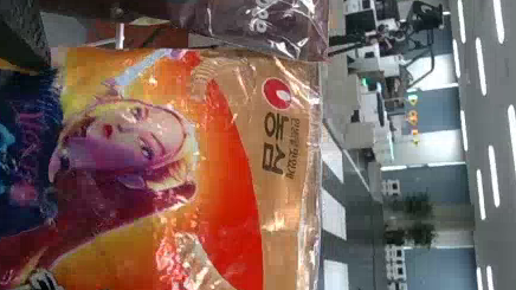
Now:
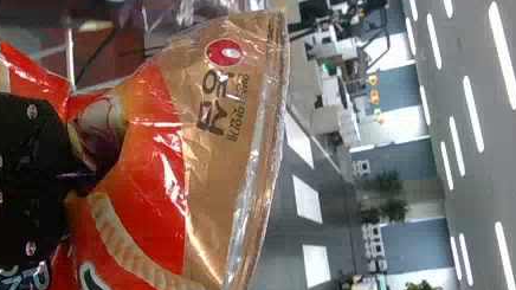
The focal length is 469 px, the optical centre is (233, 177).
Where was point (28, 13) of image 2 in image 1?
[76, 0]
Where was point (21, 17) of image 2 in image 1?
[67, 3]
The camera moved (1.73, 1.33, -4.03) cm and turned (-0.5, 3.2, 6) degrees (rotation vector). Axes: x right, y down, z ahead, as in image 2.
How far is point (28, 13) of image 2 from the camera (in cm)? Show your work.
Match in image 1: (76, 0)
Lens distortion: small
Corrected for the turn = (76, 0) rotated by (0.5, -3.2, -6) degrees = (27, 11)
Parallax in y = 11 − 13 = -2 px, too small to triangulate
Depth by eye ≈ 23.4 cm
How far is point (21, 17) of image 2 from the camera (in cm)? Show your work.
Match in image 1: (67, 3)
Lens distortion: small
Corrected for the turn = (67, 3) rotated by (0.5, -3.2, -6) degrees = (18, 14)
Parallax in x = 18 − 21 = -3 px, too small to triangulate
Depth by eye ≈ 23.7 cm
